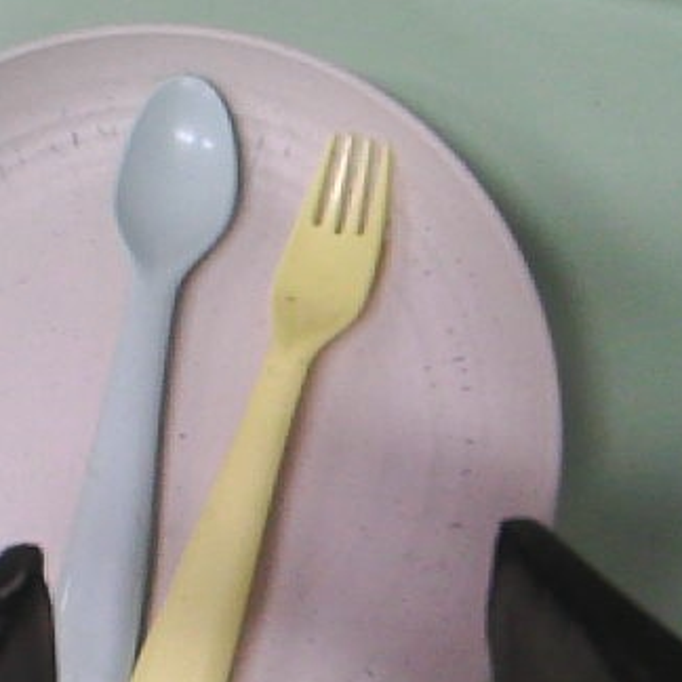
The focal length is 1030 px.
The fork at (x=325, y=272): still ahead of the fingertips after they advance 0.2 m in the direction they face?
No
